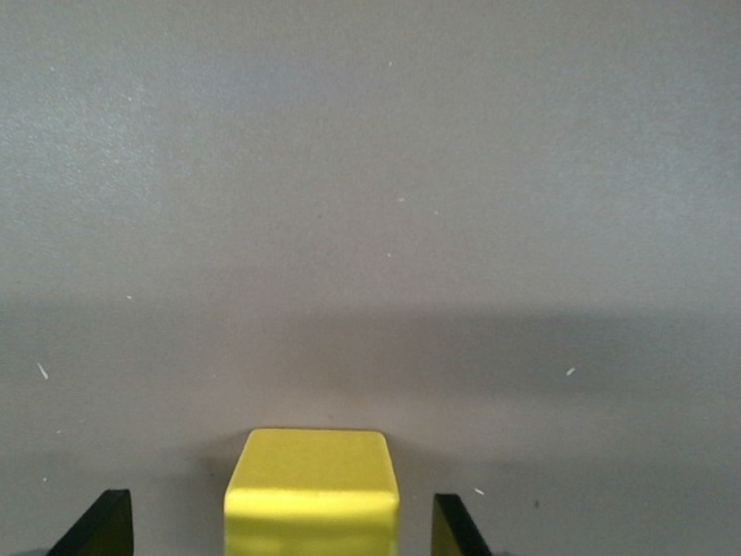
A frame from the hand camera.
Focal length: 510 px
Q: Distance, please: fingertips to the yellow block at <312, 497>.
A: Around 2.2 cm to the yellow block at <312, 497>.
